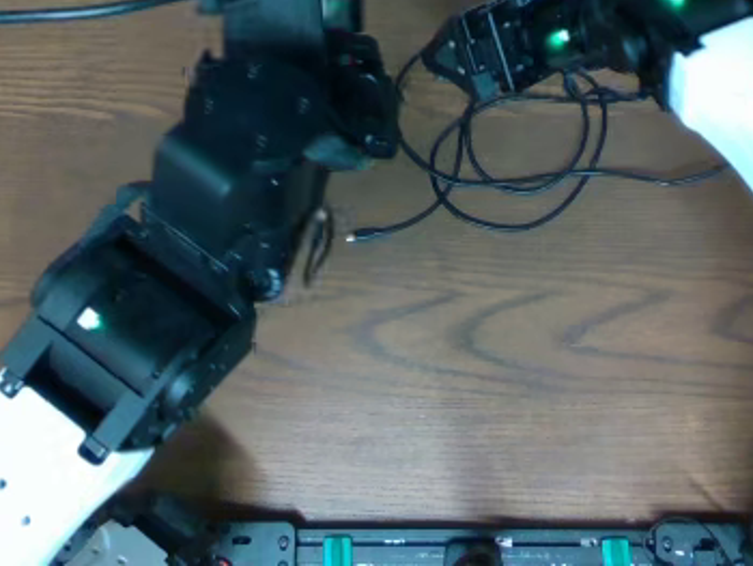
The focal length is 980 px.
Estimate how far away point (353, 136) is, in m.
0.524
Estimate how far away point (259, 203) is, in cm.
40.3
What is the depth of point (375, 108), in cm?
50.2
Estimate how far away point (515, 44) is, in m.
0.701
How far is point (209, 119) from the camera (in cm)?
38.5
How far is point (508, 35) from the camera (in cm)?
69.7
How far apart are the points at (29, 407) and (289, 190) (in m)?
0.139
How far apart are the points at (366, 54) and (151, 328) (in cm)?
17.3
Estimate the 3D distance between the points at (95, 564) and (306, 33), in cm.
37.7
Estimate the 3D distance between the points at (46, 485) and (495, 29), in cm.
42.8
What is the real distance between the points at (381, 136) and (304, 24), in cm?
7.4
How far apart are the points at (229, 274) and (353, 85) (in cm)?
13.0
